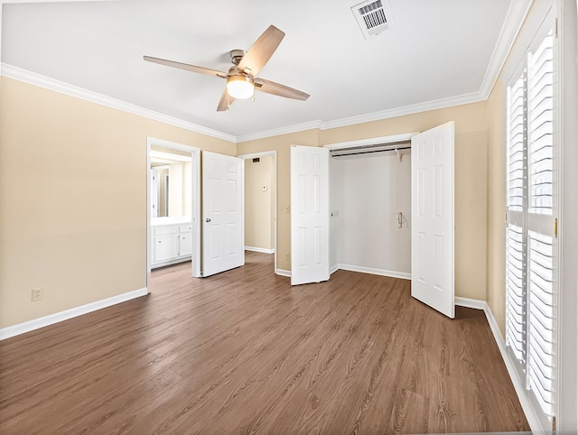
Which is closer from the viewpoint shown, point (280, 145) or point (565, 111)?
point (565, 111)

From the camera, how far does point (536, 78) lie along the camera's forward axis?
1.34 m

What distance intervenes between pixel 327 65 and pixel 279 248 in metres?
2.95

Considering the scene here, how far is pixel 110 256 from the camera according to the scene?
3.17 m

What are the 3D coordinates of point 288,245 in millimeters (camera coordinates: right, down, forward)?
(-8, 481, 4398)

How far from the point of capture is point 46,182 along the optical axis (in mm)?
2639

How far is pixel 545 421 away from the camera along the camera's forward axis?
1.21 meters

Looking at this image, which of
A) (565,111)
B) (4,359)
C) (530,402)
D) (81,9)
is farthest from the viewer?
(4,359)

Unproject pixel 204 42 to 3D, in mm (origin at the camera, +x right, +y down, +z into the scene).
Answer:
(-684, -1416, 2041)

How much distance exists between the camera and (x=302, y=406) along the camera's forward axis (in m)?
1.57

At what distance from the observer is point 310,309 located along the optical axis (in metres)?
3.02

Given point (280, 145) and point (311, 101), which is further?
point (280, 145)

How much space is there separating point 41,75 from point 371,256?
492 cm

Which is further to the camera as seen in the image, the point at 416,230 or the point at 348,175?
the point at 348,175

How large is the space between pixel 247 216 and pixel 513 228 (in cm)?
576

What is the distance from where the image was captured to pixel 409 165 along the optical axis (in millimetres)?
4094

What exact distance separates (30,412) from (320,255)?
3303 mm

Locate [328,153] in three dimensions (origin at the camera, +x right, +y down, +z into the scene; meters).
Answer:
(0.62, -1.01, 4.00)

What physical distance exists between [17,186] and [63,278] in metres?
1.04

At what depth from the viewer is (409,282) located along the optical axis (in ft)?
12.9

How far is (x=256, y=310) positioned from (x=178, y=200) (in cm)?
412

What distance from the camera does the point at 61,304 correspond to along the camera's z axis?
2.75m

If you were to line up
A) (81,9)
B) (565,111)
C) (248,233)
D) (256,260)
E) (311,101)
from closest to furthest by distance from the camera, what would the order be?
(565,111), (81,9), (311,101), (256,260), (248,233)
